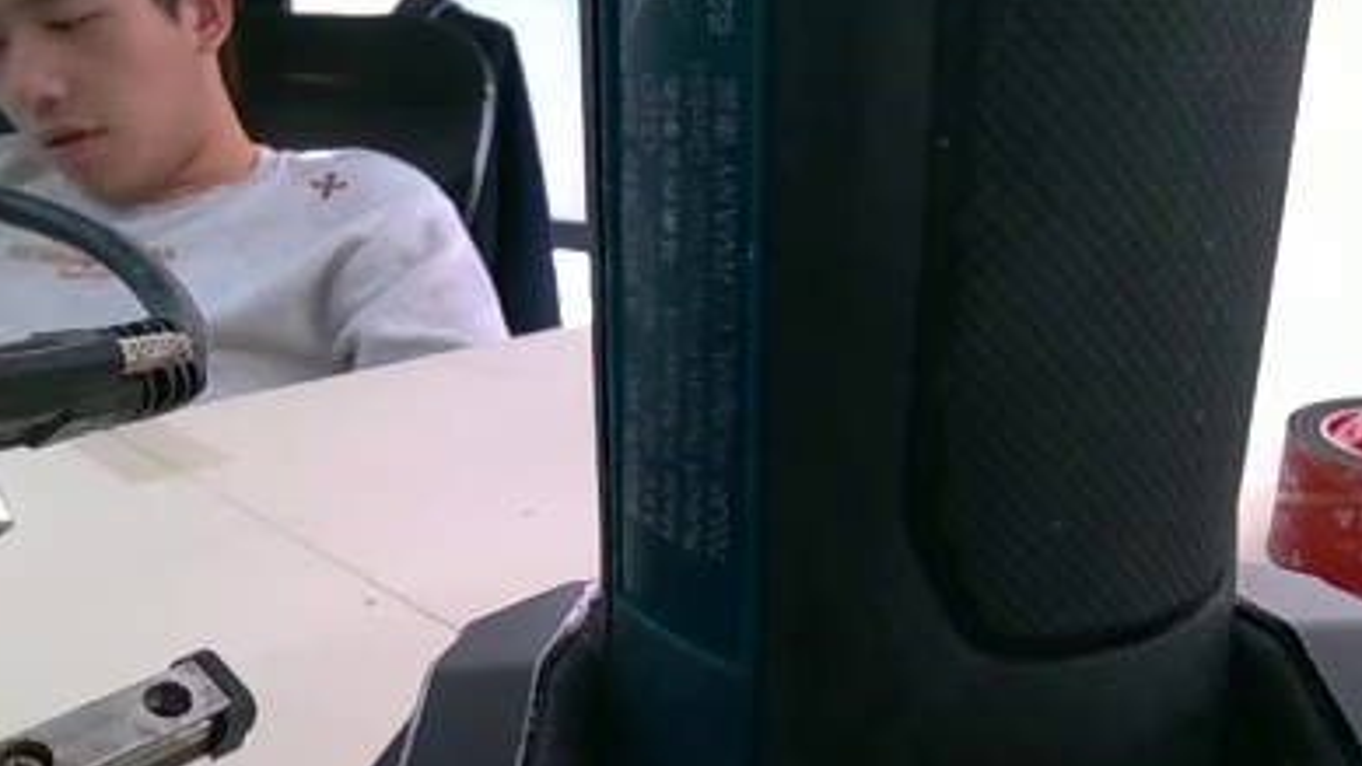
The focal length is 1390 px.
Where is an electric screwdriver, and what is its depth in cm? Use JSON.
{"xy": [947, 36], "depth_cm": 5.8}
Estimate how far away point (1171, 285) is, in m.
0.064
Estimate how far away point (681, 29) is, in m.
0.062
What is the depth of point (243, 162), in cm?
102.9
